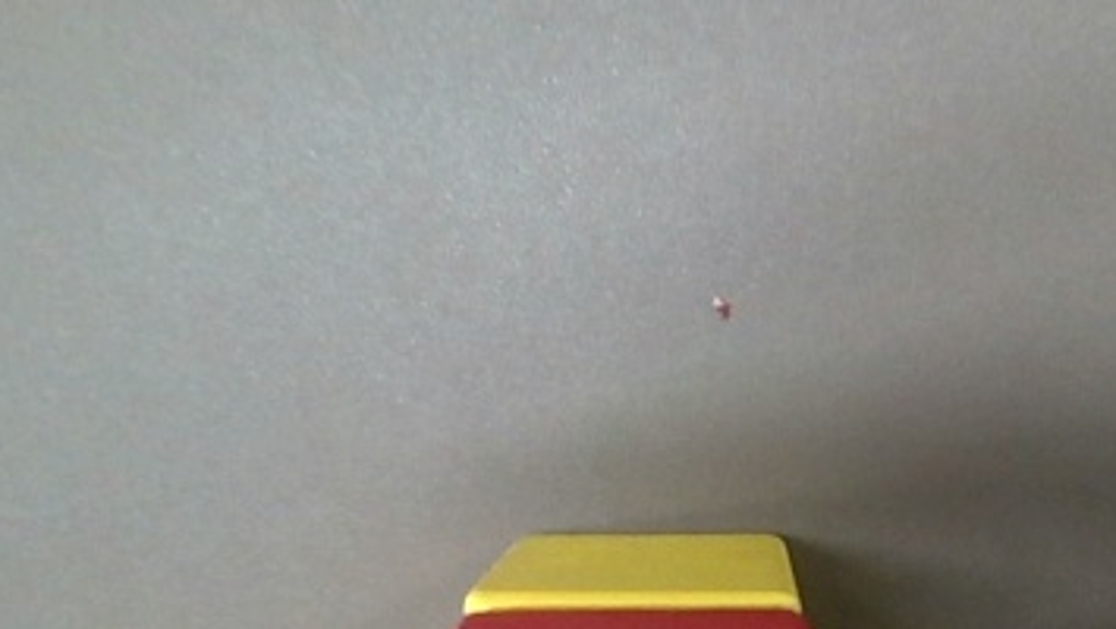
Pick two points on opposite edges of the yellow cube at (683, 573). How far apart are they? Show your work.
Physical size ≈ 5.1 cm
Opposite edges: (482, 575), (793, 572)
Size in pixels = √((793 - 482)² + (575 - 572)²) = 311 px
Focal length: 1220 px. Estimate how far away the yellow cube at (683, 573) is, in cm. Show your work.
Depth = focal length × physical size / size in pixels = 1220 × 5.1 / 311 = 20.0 cm
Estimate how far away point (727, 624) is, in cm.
17.3
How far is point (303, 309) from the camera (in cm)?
21.7
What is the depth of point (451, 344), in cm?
21.8
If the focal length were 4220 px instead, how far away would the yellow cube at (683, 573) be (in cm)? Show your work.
Depth = focal length × physical size / size in pixels = 4220 × 5.1 / 311 = 69.2 cm
